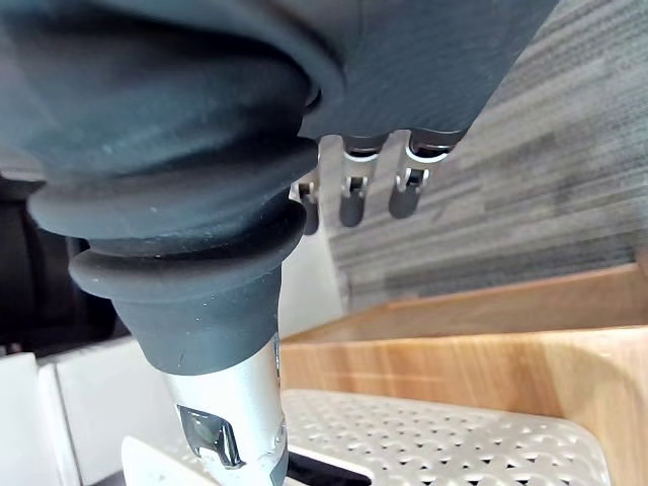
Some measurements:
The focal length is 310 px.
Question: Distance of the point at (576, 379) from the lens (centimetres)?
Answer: The camera is 16.8cm from the point at (576, 379).

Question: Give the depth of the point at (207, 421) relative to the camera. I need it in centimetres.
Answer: The camera is 7.5cm from the point at (207, 421).

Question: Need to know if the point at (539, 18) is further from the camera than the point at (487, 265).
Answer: no

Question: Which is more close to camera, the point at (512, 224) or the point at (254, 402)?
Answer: That's the point at (254, 402).

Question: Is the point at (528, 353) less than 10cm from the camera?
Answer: no

